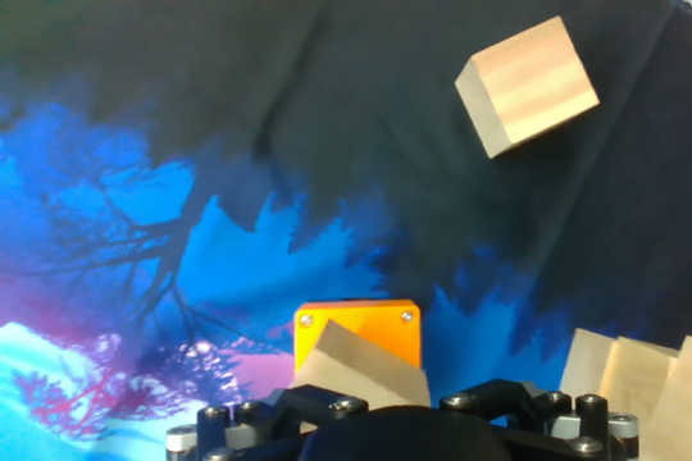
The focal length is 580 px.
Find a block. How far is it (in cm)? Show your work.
Location: (522, 82)
Edges: (468, 113), (579, 61)
Size in the image = √((579 - 468)² + (113 - 61)²) = 123 px
True size ≈ 8.0 cm
Depth = focal length × true size / size in the image = 580 × 8.0 / 123 = 37.7 cm
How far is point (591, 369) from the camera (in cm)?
37.2
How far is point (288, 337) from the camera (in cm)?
39.2
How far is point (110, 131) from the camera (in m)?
0.385
